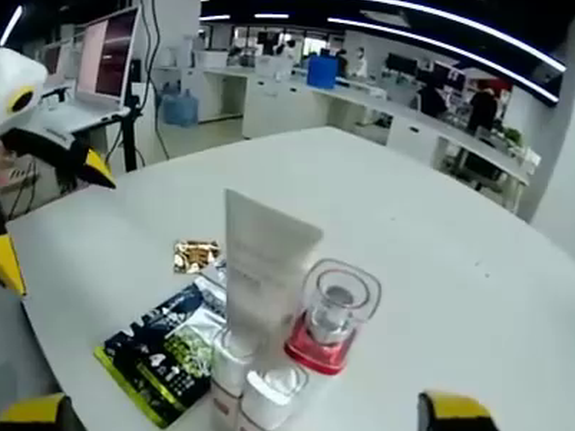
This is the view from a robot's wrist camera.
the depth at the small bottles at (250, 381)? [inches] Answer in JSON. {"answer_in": 5.5}
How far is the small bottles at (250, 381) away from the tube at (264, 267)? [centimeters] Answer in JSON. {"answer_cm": 6.3}
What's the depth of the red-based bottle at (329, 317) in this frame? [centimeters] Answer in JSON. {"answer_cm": 14.2}
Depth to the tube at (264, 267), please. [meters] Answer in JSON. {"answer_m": 0.159}
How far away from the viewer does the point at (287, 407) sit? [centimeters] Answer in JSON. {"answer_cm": 14.0}
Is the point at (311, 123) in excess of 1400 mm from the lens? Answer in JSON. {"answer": true}
